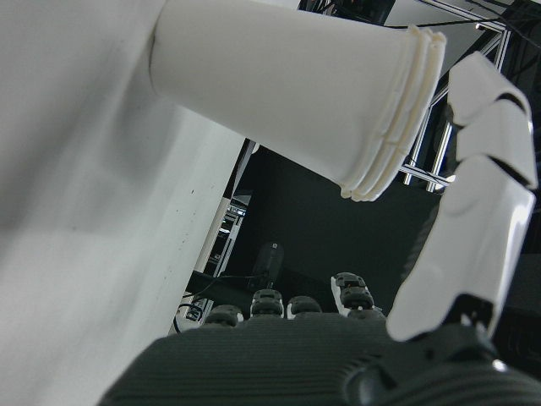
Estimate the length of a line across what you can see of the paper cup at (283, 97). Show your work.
True span ≈ 12.1 cm
Edges: (151, 75), (422, 120)
Span in pixels = √((422 - 151)² + (120 - 75)²) = 275 px
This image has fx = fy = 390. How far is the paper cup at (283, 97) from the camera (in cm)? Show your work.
Distance = focal length · true span / span in pixels = 390 · 12.1 / 275 = 17.2 cm
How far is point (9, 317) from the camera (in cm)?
14.1
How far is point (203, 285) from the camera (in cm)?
57.3
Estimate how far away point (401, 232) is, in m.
0.67
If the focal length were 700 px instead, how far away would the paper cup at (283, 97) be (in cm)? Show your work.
Distance = focal length · true span / span in pixels = 700 · 12.1 / 275 = 30.8 cm
